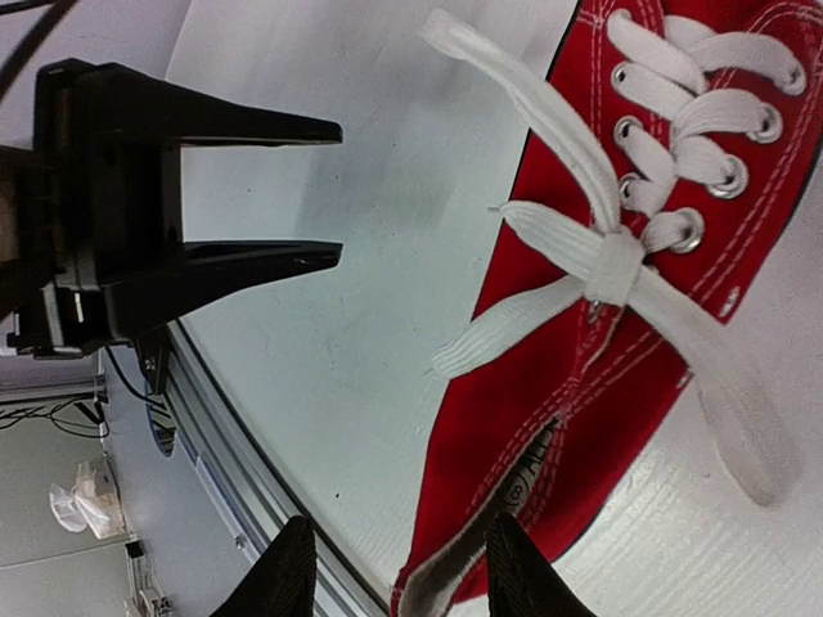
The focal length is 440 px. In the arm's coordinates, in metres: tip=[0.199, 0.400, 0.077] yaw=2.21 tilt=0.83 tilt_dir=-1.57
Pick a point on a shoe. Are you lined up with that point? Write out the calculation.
Shoe: pixel (673, 148)
Going straight down, the gripper lands at: (486, 487)
Gap right in the image ≈ 0.051 m
Gap up in the image ≈ 0.089 m
Image right, in the arm's axes = (cos(yaw), sin(yaw)) = (cos(2.21), sin(2.21)) = (-0.597, 0.803)
Image up, in the arm's axes = (-sin(yaw), cos(yaw)) = (-0.803, -0.597)
Move = gap right × image right + gap up × image up = 0.051 × (-0.597, 0.803) + 0.089 × (-0.803, -0.597) = (-0.102, -0.012) m
New position = tip + move = (0.199, 0.400) + (-0.102, -0.012) = (0.097, 0.388) m
Length of the move = √((-0.102)² + (-0.012)²) = 0.103 m
Lined up (within 0.02 m)? 0.103 ≥ 0.02, so no
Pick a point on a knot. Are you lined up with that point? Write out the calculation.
Knot: pixel (615, 269)
Going straight down, the gripper lands at: (486, 487)
Gap right in the image ≈ 0.038 m
Gap up in the image ≈ 0.059 m
Image right, in the arm's axes = (cos(yaw), sin(yaw)) = (cos(2.21), sin(2.21)) = (-0.597, 0.803)
Image up, in the arm's axes = (-sin(yaw), cos(yaw)) = (-0.803, -0.597)
Move = gap right × image right + gap up × image up = 0.038 × (-0.597, 0.803) + 0.059 × (-0.803, -0.597) = (-0.070, -0.005) m
New position = tip + move = (0.199, 0.400) + (-0.070, -0.005) = (0.129, 0.395) m
Length of the move = √((-0.070)² + (-0.005)²) = 0.070 m
Lined up (within 0.02 m)? 0.070 ≥ 0.02, so no
